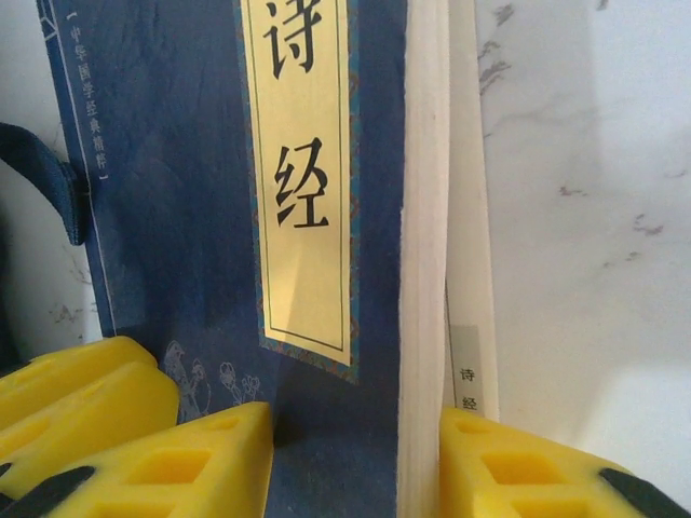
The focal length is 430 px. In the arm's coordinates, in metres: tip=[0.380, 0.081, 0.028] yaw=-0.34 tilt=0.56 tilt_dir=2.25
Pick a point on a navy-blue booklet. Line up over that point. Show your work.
Navy-blue booklet: at (233, 126)
Where the gripper would land: (348, 426)
Error right in the image ≈ -0.026 m
Error up in the image ≈ 0.065 m
Image right, in the arm's axes = (cos(yaw), sin(yaw)) = (cos(-0.34), sin(-0.34)) = (0.943, -0.333)
Image up, in the arm's axes = (-sin(yaw), cos(yaw)) = (0.333, 0.943)
Move = error right × image right + error up × image up = -0.026 × (0.943, -0.333) + 0.065 × (0.333, 0.943) = (-0.003, 0.070) m
Goal = tip + move = (0.380, 0.081) + (-0.003, 0.070) = (0.377, 0.151) m
Distance to move = √((-0.003)² + 0.070²) = 0.070 m
Lined up before moving (within 0.02 m)? 0.070 ≥ 0.02, so no
